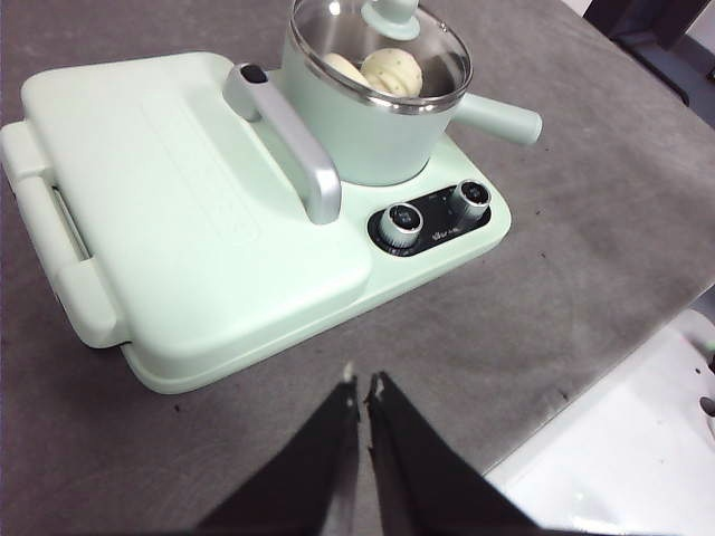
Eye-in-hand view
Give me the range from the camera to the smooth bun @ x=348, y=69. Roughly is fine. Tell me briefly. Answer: Around 0.40 m.
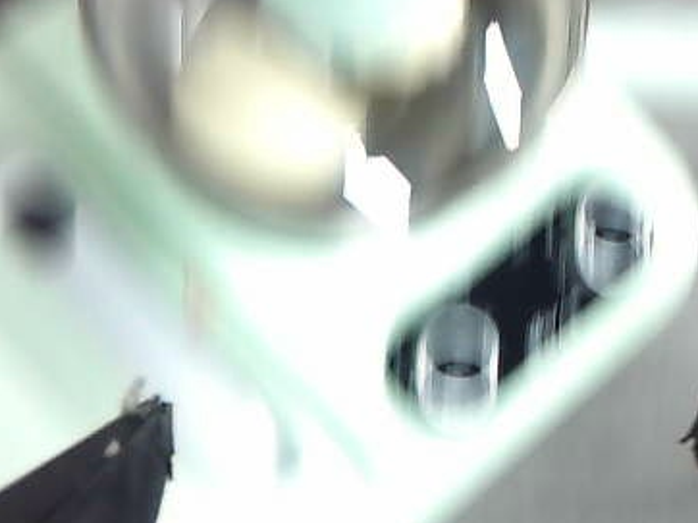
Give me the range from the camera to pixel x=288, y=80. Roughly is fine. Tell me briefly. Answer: Around 0.28 m.
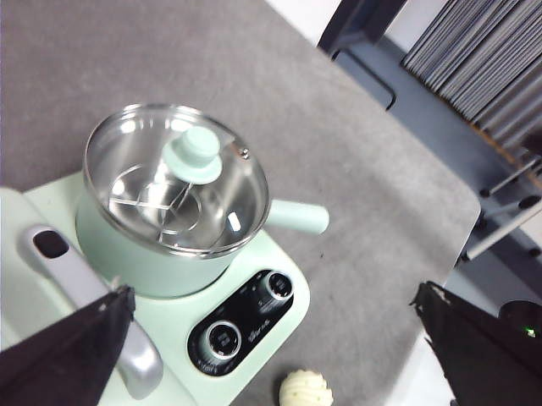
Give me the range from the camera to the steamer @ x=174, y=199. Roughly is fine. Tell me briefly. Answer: Around 0.36 m.
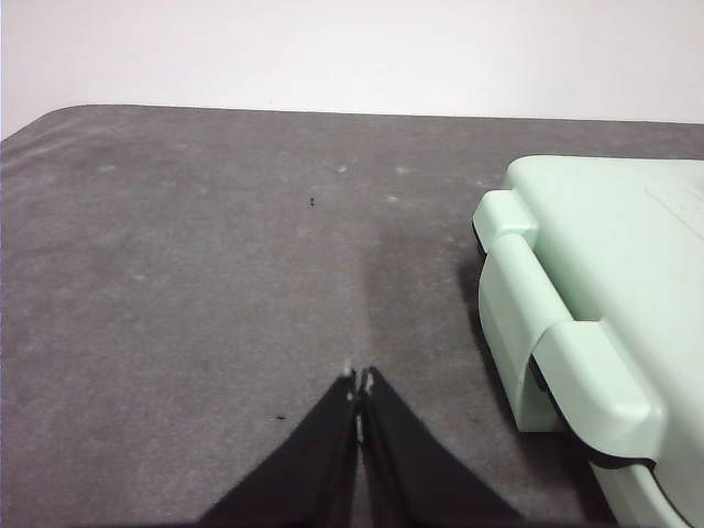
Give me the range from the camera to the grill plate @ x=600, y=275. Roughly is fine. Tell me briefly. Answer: Around 0.22 m.
